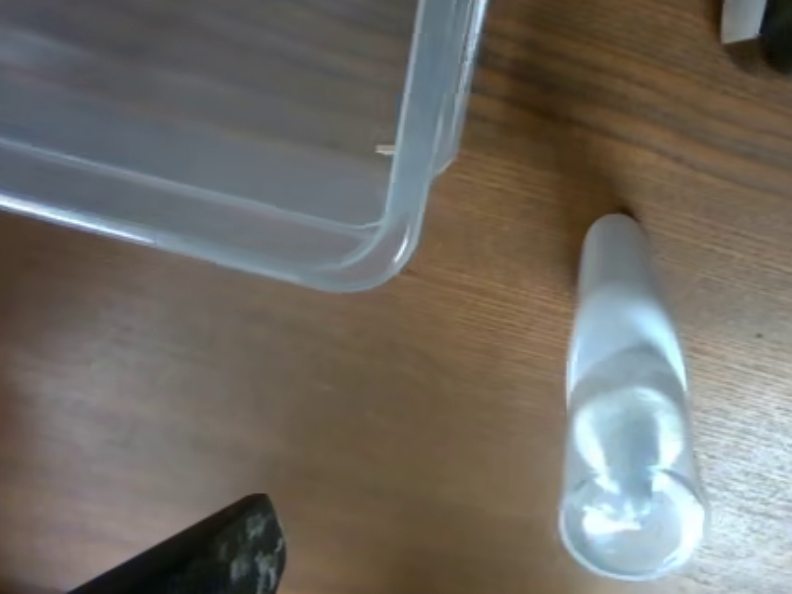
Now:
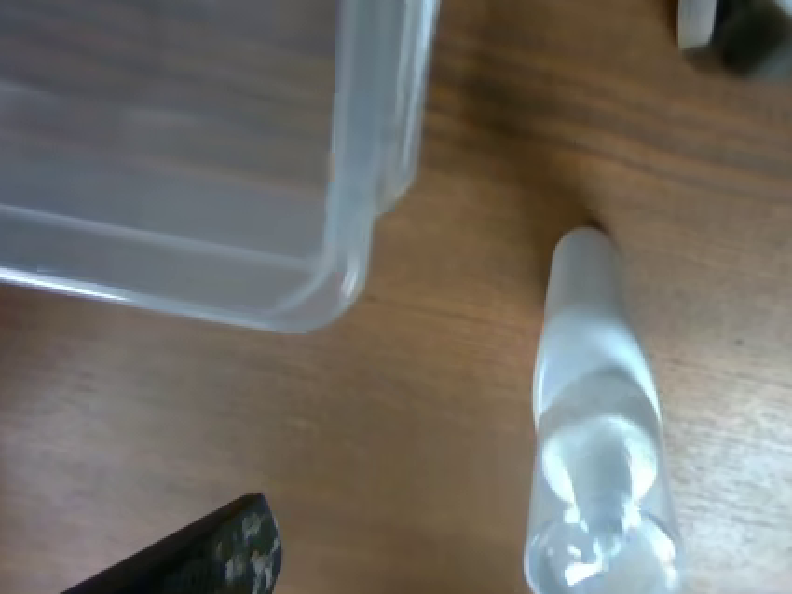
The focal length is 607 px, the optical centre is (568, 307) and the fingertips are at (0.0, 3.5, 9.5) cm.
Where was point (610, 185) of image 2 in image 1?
[644, 174]
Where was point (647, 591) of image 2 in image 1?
[672, 551]
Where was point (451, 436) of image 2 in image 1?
[471, 410]
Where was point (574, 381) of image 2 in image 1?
[608, 355]
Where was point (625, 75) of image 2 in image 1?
[667, 67]
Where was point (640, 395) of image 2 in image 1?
[670, 372]
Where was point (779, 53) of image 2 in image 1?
out of view
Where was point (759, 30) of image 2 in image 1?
out of view
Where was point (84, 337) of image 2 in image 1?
[126, 291]
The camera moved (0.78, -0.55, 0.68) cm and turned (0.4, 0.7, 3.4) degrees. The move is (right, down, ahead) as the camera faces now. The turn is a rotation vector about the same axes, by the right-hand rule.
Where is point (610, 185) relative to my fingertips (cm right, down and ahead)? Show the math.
Same point in image 1: (644, 174)
Lens distortion: small
With the camera's turn undone = (644, 174) rotated by (-0.4, -0.7, -3.4) degrees = (629, 175)
Shift in x = 629 − 610 = 19 px
Pixels from centre = 629 − 568 = 61 px
Depth = (focal length × move right − pixels from centre × move ahead) ÷ shift = (607 × 0.78 − 61 × 0.68) ÷ 19 = (473.46 − 41.48) ÷ 19 = 431.98 ÷ 19 = 22.7 cm
Right of the camera = (x − centre x) × depth ÷ focal length = (610 − 568) × 22.7 ÷ 607 = 1.6 cm
Down from the camera = (y − centre y) × depth ÷ focal length = (185 − 307) × 22.7 ÷ 607 = -4.6 cm
Offset = (right, down, depth) − fingertips = (1.6, -4.6, 22.7) − (0.0, 3.5, 9.5) = (1.6, -8.1, 13.2) cm
Between the fingers? no
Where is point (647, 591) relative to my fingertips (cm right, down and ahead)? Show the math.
Same point in image 1: (672, 551)
Lens distortion: small
With the camera's turn undone = (672, 551) rotated by (-0.4, -0.7, -3.4) degrees = (679, 549)
Shift in y = 549 − 591 = -42 px
Pixels from centre = 549 − 307 = 242 px
Depth = (focal length × move down − pixels from centre × move ahead) ÷ shift = (607 × (-0.55) − 242 × 0.68) ÷ (-42) = (-333.85 − 164.56) ÷ (-42) = -498.41 ÷ (-42) = 11.9 cm
Right of the camera = (x − centre x) × depth ÷ focal length = (647 − 568) × 11.9 ÷ 607 = 1.5 cm
Down from the camera = (y − centre y) × depth ÷ focal length = (591 − 307) × 11.9 ÷ 607 = 5.6 cm
Offset = (right, down, depth) − fingertips = (1.5, 5.6, 11.9) − (0.0, 3.5, 9.5) = (1.5, 2.1, 2.4) cm
Between the fingers? no
